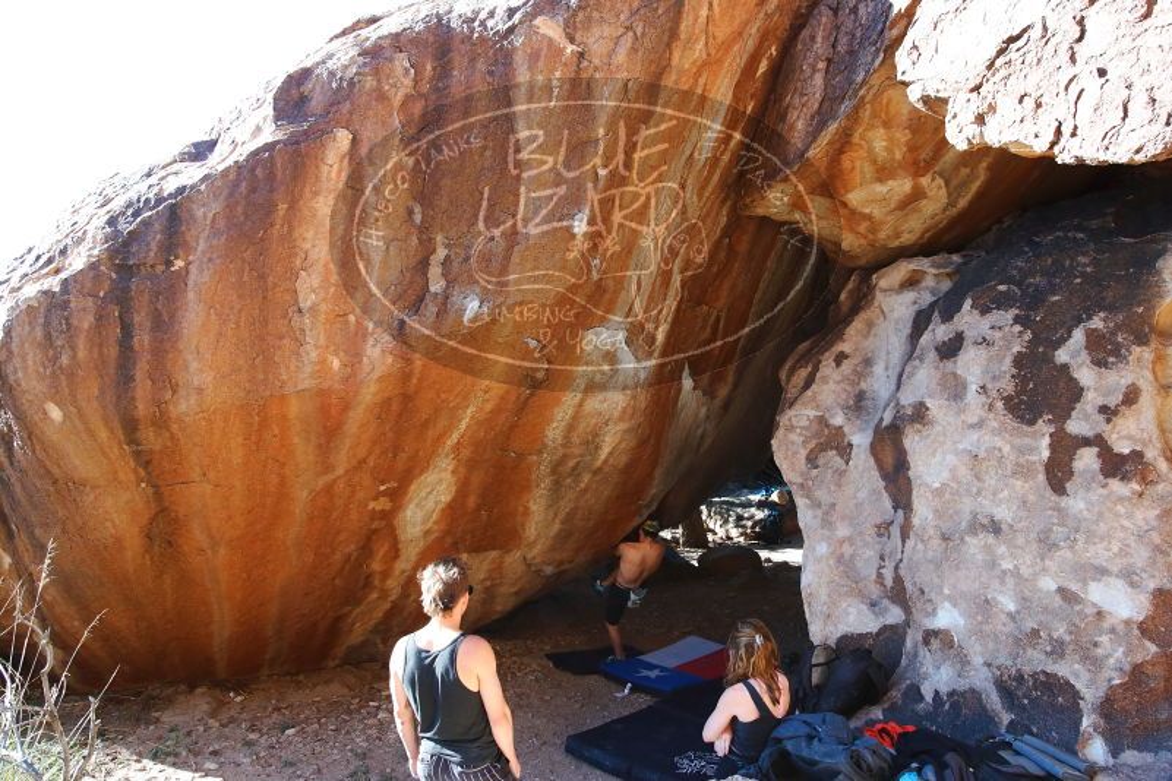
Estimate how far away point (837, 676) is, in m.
3.908
